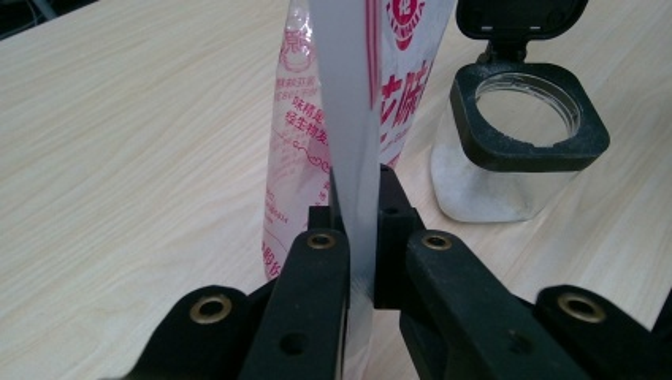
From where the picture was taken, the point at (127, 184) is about 26.6 centimeters away.
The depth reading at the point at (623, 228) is 24.2 centimeters.
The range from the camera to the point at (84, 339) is 20.7 centimeters.
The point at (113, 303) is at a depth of 21.8 centimeters.
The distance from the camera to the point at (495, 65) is 21.2 centimeters.
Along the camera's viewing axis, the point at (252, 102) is 31.4 centimeters out.
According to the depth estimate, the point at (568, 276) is 22.5 centimeters from the camera.
